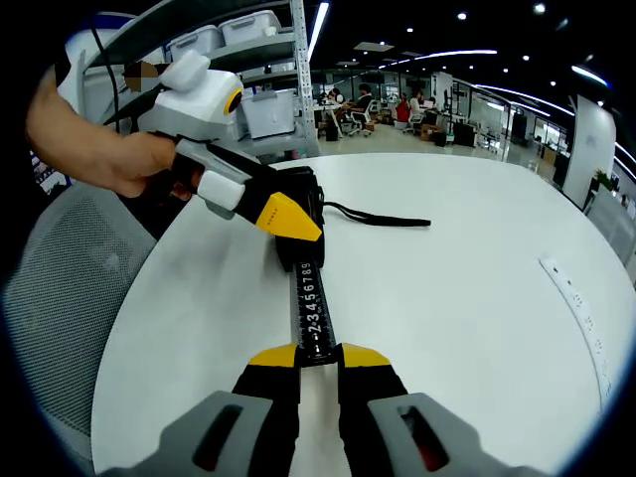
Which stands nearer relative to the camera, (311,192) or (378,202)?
(311,192)

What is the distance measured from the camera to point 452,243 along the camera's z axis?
0.703 ft

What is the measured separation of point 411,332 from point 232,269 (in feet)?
0.612

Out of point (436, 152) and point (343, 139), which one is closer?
point (436, 152)

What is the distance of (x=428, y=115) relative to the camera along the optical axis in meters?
3.675

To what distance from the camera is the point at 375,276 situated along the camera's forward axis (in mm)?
191

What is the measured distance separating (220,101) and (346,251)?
0.197 m

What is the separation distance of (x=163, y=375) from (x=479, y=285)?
30.7 centimetres

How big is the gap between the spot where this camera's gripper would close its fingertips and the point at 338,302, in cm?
5.1

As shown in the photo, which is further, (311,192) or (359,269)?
(359,269)

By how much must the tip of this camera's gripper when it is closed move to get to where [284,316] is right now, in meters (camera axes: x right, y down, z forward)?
(-0.035, -0.003, 0.041)

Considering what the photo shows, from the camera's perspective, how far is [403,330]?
146mm

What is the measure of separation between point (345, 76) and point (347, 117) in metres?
2.048

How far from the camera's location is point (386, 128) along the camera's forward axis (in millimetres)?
4603

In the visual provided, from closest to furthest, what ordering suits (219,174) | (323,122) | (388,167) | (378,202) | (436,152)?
(219,174) < (378,202) < (388,167) < (436,152) < (323,122)

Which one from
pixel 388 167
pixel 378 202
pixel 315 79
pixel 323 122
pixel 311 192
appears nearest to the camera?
pixel 311 192

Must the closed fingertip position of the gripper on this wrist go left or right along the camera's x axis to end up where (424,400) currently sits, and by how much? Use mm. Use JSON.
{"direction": "right", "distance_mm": 31}

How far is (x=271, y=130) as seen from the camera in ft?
3.269

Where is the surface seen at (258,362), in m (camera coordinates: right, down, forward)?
(-0.028, 0.052, 0.081)

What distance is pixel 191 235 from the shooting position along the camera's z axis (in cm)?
27.9

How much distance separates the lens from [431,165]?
0.425 meters

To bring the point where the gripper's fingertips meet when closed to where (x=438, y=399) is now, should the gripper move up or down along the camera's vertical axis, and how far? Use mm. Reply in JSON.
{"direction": "down", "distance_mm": 43}

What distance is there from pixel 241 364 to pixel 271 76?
7.614 ft

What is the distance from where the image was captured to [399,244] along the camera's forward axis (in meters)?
0.222

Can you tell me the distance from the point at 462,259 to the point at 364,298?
12.3 cm

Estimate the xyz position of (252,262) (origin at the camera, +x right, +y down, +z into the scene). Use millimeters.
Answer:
(-75, 18, 220)

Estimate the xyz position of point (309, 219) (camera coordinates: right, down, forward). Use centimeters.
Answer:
(-0.9, -2.1, 16.1)
